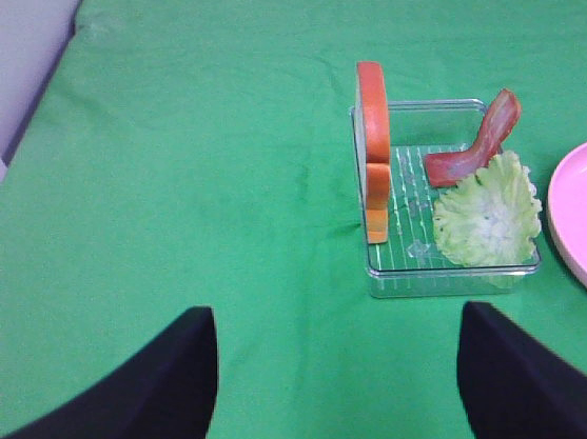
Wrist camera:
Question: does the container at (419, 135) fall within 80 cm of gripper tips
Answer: Yes.

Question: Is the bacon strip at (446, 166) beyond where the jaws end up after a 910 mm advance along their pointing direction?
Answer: No.

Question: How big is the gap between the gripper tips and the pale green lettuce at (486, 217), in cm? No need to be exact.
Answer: 37

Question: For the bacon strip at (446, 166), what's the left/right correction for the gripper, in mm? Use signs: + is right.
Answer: +116

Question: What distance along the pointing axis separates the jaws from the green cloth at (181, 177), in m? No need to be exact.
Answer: 0.38

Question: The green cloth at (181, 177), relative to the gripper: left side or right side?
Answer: left

